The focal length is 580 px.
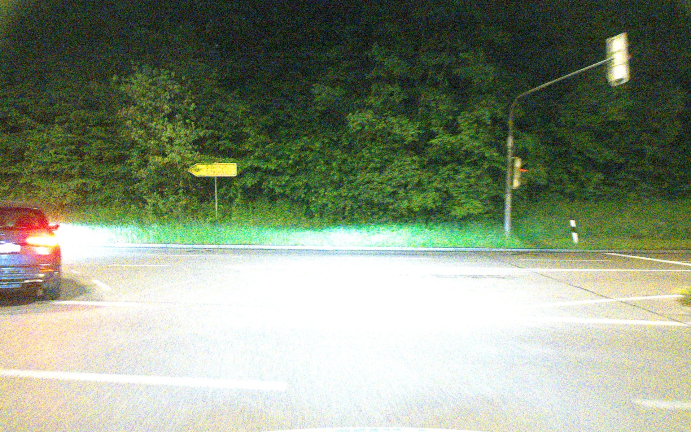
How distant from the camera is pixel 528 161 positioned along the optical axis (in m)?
26.0

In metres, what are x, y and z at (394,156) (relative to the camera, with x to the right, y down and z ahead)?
(2.01, -2.31, 23.86)

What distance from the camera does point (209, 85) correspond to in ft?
80.8

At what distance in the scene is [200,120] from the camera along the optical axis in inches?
983

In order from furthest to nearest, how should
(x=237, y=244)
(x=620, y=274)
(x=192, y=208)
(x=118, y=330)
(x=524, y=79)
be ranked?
1. (x=524, y=79)
2. (x=192, y=208)
3. (x=237, y=244)
4. (x=620, y=274)
5. (x=118, y=330)

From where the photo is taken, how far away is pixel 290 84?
26.6 m

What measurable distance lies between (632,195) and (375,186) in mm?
12812

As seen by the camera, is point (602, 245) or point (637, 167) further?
point (637, 167)

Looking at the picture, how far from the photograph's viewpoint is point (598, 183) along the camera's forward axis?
88.9 feet

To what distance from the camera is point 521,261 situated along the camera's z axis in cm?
1763

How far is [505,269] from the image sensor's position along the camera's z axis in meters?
15.5

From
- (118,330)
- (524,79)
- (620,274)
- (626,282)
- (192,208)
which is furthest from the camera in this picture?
(524,79)

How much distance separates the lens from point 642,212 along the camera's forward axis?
85.9 ft

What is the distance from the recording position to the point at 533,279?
13.2m

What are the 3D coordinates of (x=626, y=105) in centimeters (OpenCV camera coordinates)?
(1219, -457, 2512)

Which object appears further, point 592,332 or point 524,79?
point 524,79

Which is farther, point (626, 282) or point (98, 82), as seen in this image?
point (98, 82)

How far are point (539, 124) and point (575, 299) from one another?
59.5 ft

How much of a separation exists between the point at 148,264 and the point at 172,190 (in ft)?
32.6

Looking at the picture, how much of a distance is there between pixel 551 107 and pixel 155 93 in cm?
1839

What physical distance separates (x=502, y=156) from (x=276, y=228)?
959 centimetres

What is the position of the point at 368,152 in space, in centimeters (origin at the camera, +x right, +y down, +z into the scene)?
(94, -247, 2385)

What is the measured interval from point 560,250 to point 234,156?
13455 mm
